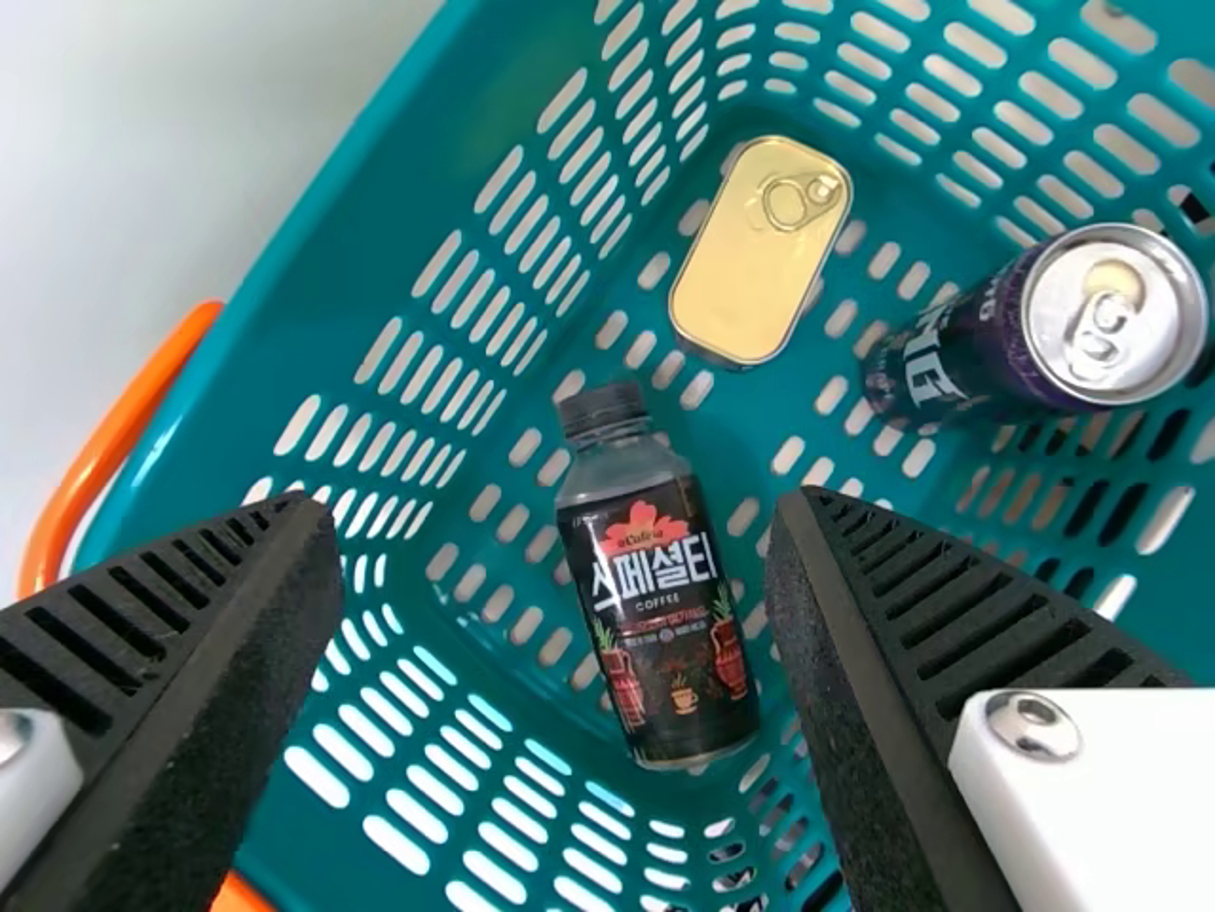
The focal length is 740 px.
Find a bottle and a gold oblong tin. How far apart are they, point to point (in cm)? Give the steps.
Bottle: pixel (652, 580), depth ≈ 30.4 cm
Gold oblong tin: pixel (783, 204), depth ≈ 33.1 cm
Offset across the image ≈ 17.4 cm
Depth offset = 33.1 - 30.4 = 2.7 cm
Distance = √(offset across the image² + depth offset²) = √(17.4² + 2.7²) = 17.6 cm
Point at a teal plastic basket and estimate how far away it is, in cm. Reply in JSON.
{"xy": [475, 265], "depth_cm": 26.1}
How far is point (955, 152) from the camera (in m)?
0.328
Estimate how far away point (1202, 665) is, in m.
0.184
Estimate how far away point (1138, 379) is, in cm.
21.9
